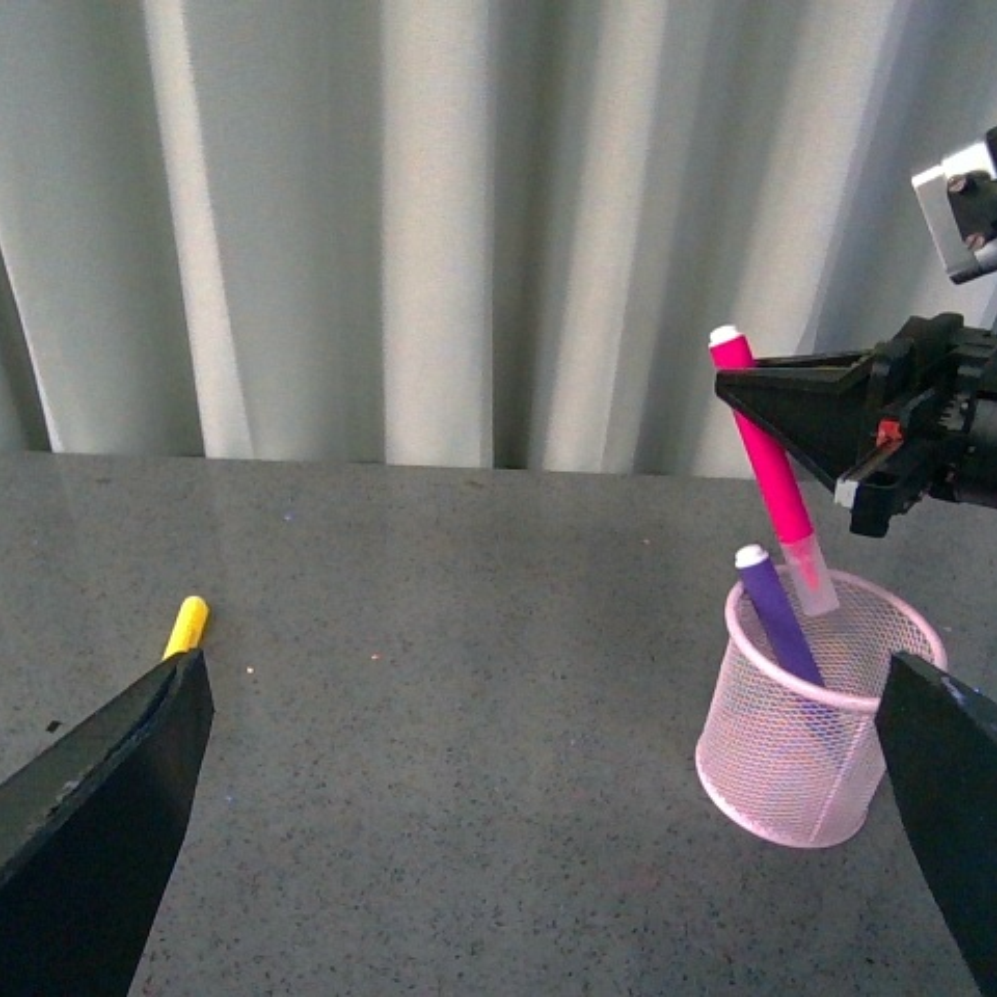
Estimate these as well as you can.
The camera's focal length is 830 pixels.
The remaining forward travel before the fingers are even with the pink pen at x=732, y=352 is 21.8 centimetres.
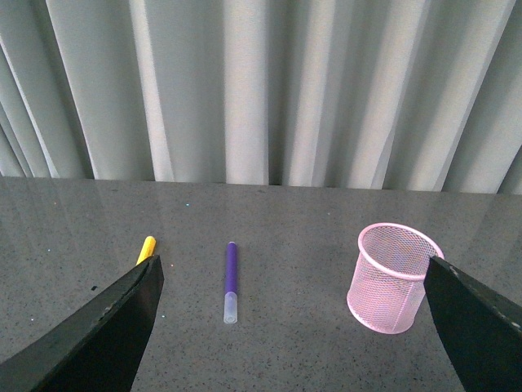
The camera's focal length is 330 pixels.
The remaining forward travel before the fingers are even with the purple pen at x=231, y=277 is 24.3 centimetres.
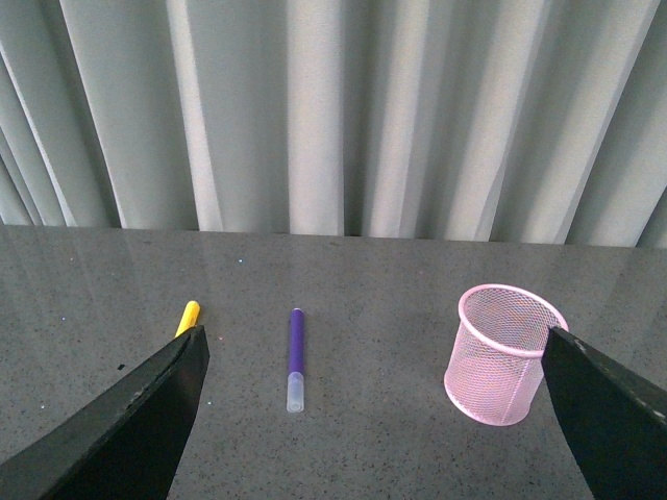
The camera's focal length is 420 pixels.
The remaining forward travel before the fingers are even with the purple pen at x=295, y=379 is 20.7 centimetres.
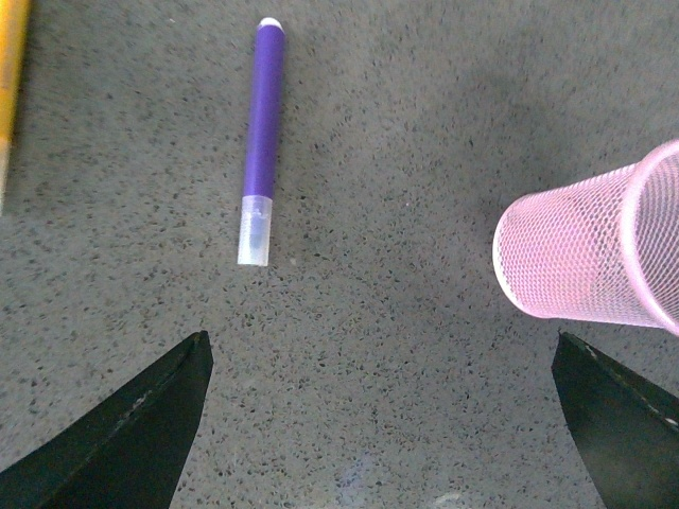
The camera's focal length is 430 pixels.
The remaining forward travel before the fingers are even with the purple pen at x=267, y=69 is 16.5 centimetres.
